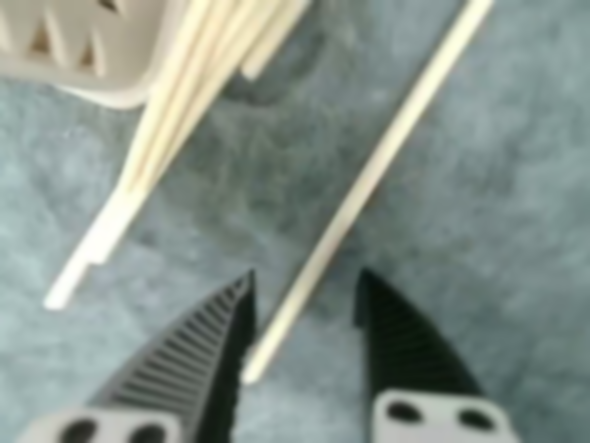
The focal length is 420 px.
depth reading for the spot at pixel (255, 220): 0.13 m.
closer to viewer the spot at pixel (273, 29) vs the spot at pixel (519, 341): The spot at pixel (273, 29).
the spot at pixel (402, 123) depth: 0.11 m.
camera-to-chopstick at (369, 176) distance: 0.12 m.
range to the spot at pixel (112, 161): 0.13 m.
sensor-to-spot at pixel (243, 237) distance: 0.13 m.
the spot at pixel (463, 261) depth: 0.12 m.
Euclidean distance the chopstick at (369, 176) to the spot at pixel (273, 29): 0.05 m.
